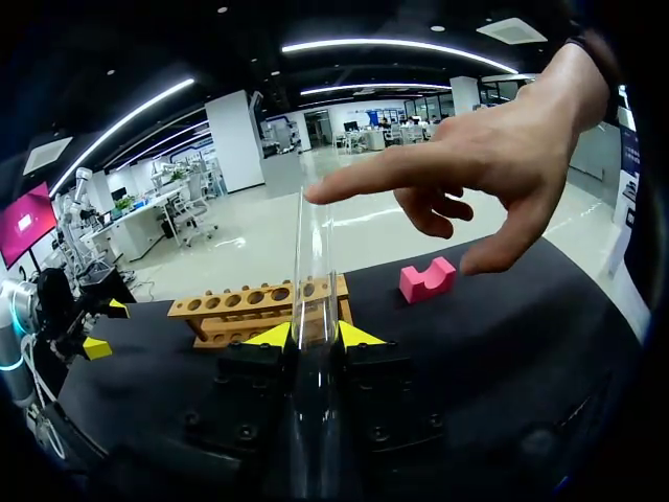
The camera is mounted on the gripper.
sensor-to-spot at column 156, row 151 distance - 4.80 m
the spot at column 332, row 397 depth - 0.07 m
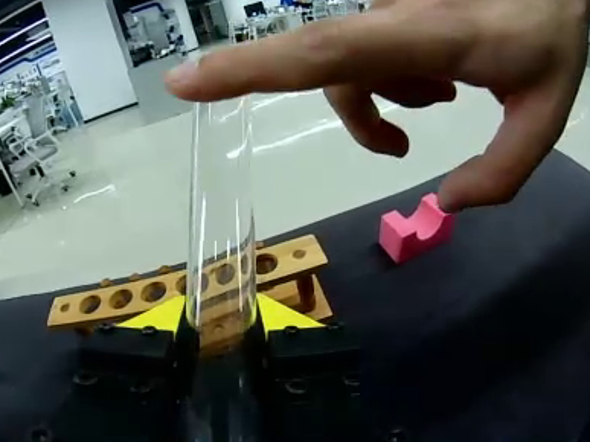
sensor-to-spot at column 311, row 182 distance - 2.00 m
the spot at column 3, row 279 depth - 1.48 m
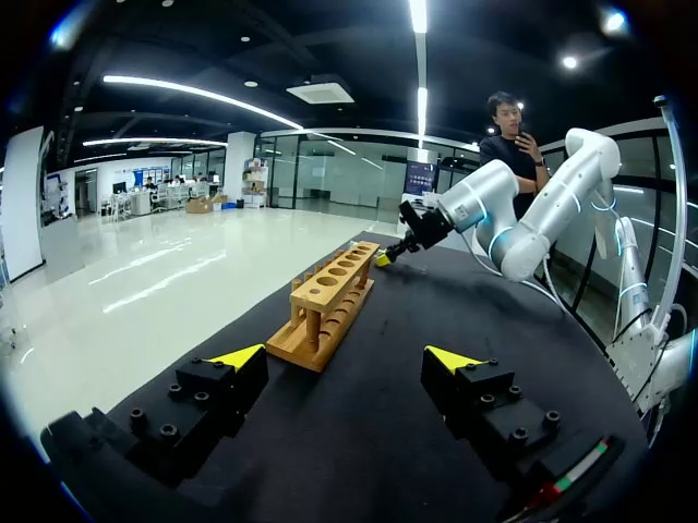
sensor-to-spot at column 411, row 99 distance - 3.18 m
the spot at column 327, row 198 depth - 5.98 m
